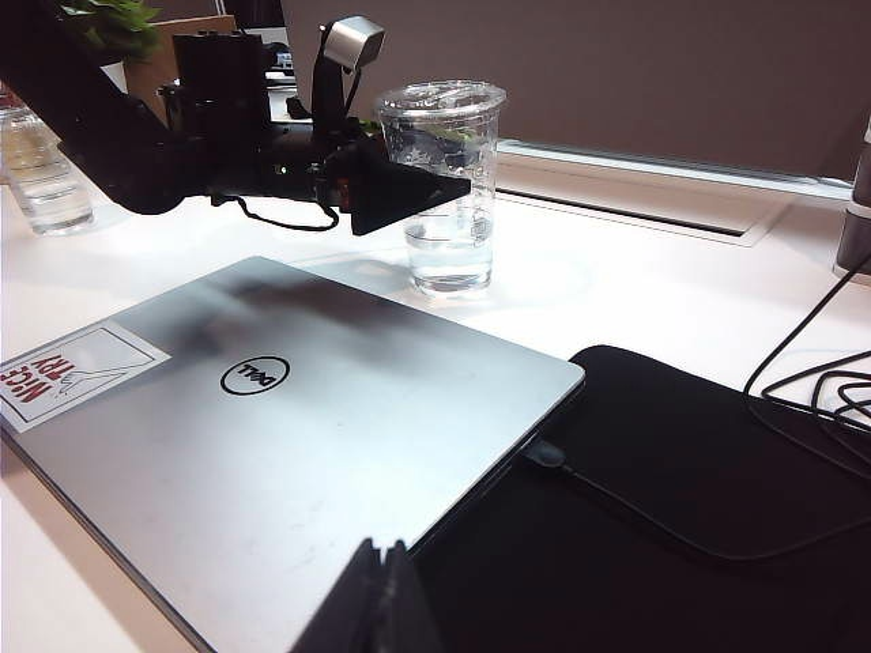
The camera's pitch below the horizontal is 30°.
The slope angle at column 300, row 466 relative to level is 1°.
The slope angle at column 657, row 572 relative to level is 1°.
